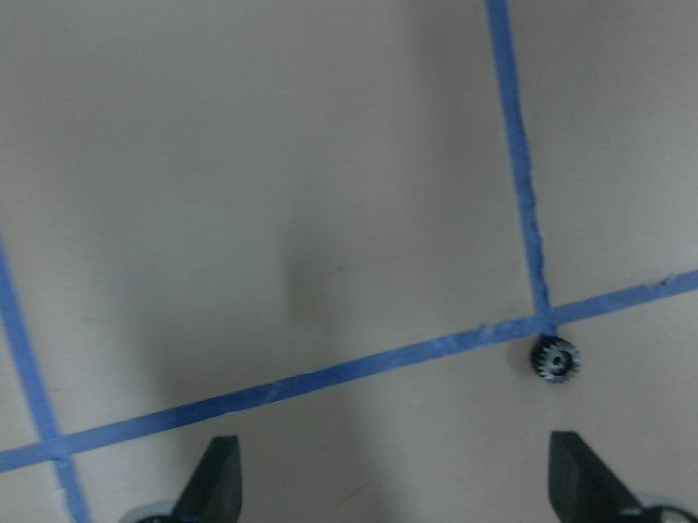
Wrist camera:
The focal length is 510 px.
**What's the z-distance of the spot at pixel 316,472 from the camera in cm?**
~25.2 cm

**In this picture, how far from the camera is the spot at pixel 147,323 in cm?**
~23.6 cm

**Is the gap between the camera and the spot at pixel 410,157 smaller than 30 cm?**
yep

